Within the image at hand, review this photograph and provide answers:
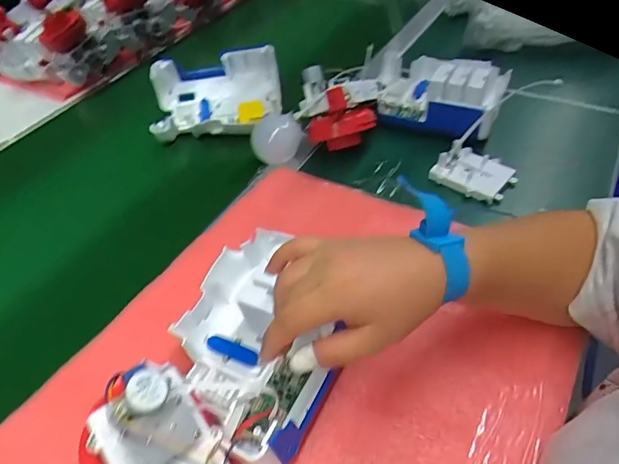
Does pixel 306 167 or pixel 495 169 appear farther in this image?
pixel 306 167

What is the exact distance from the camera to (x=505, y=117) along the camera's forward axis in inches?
21.27

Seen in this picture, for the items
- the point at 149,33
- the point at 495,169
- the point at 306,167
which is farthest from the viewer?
the point at 149,33

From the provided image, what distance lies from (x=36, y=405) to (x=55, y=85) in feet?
2.01

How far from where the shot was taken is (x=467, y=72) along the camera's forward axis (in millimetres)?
553

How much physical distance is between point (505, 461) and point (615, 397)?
0.09 metres

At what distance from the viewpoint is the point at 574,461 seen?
0.26m

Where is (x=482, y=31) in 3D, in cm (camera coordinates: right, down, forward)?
(23.9, -27.6, 61.7)

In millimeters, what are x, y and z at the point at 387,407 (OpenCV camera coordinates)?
(61, 137, 350)

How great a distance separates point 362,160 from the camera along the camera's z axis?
0.56 metres

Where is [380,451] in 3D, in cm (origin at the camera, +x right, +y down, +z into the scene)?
(5.2, 16.3, 33.1)

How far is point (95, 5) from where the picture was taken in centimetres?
91.3

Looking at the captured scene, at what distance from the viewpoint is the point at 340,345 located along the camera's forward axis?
0.893 ft

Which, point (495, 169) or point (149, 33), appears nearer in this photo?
point (495, 169)

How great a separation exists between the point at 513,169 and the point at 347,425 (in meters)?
0.34

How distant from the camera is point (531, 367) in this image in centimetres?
35.6

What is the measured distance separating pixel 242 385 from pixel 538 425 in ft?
0.74

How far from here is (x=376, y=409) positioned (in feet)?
1.15

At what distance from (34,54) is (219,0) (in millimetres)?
454

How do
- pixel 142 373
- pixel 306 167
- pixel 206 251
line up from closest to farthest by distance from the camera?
pixel 142 373 → pixel 206 251 → pixel 306 167

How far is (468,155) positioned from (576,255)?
0.24m

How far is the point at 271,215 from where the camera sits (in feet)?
1.59

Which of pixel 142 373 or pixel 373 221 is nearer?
pixel 142 373
